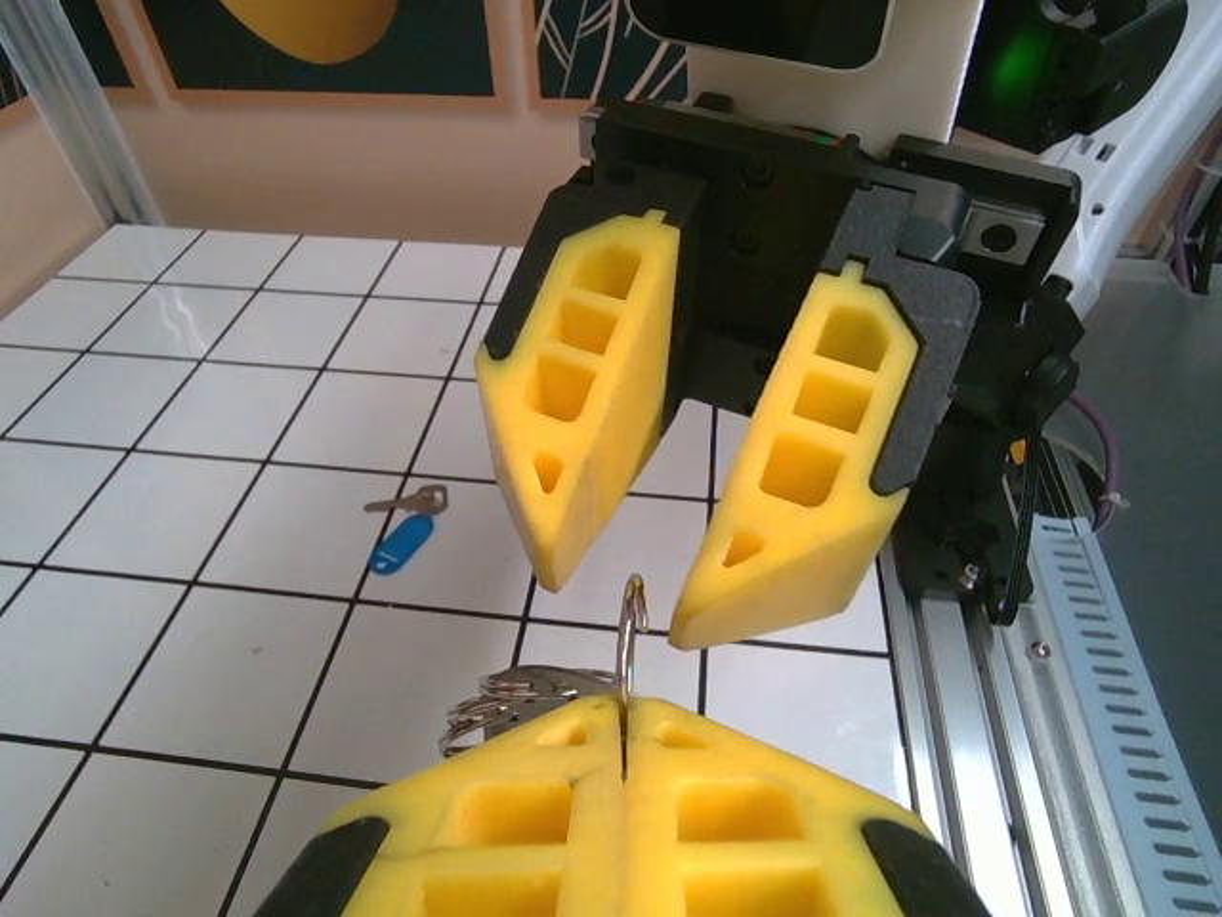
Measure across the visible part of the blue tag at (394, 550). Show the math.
Physical span ~ 4.9 cm
Opposite edges: (373, 572), (430, 515)
Apparent span = sqrt((430 - 373)**2 + (572 - 515)**2) = 81 px
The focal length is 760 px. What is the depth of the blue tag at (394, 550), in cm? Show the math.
Distance = focal length * physical span / apparent span = 760 * 4.9 / 81 = 46.0 cm
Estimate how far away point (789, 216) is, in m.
0.143
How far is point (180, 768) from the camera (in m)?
0.365
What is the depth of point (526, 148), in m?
0.702
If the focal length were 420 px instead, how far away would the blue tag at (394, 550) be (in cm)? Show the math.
Distance = focal length * physical span / apparent span = 420 * 4.9 / 81 = 25.4 cm
